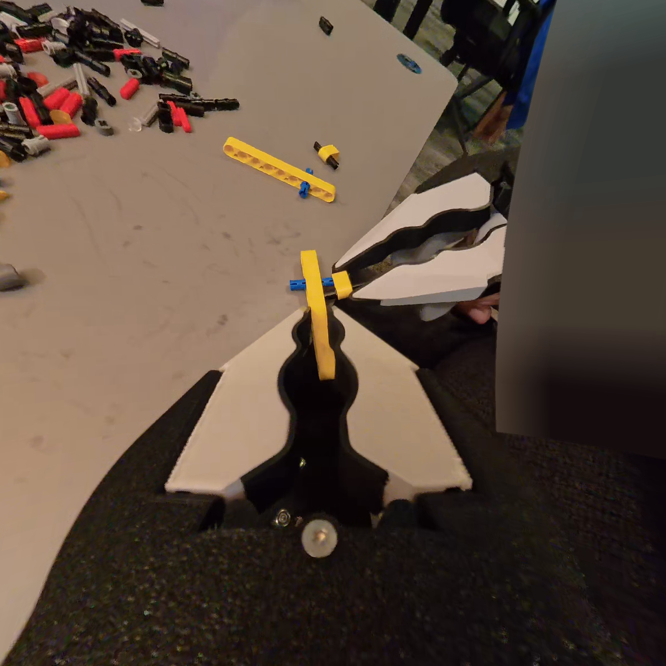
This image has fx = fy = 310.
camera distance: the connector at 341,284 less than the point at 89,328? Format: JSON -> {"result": false}
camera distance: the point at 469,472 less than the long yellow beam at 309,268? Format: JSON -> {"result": true}
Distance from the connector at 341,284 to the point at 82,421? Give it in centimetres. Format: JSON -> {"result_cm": 11.9}
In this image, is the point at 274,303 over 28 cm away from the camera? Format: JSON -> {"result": false}
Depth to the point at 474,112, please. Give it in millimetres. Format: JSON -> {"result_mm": 2434}
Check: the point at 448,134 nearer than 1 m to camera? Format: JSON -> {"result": false}
